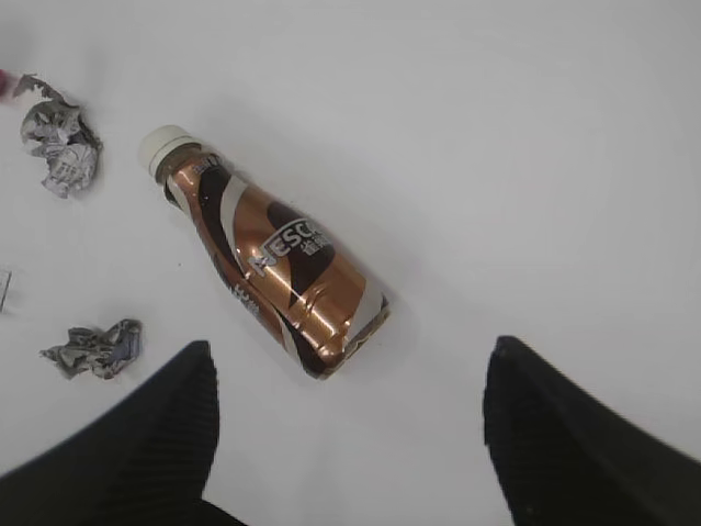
What is the distance between the coffee located at 274,264 and the surface at 153,214, measured point to point in cm? No need to be exact. 11
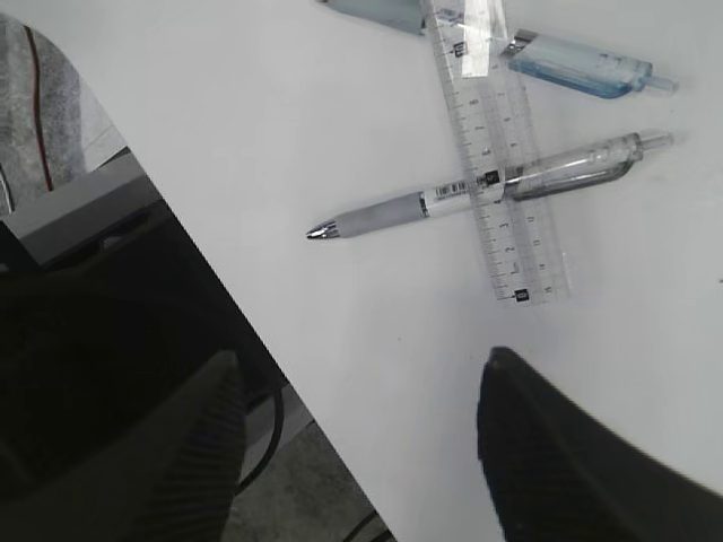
What is the distance between the surface at 209,128 and the surface at 373,369, measured point to point in cm? No need to be exact. 14
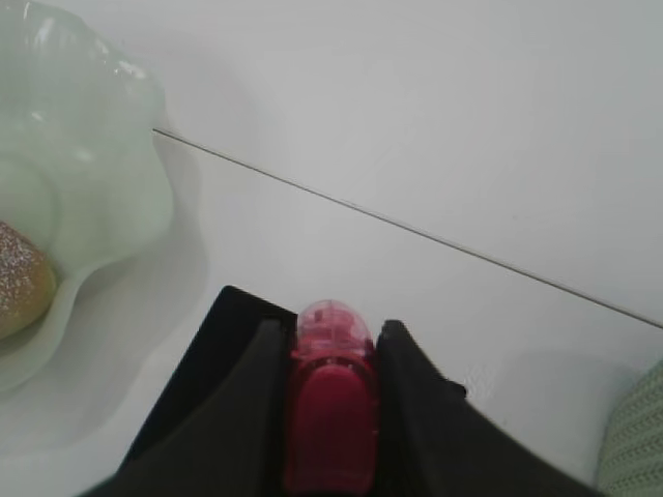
What is the distance between the red sharpener located at 329,415 and the surface at 498,95, measured point to point in cm? No need to be exact. 29
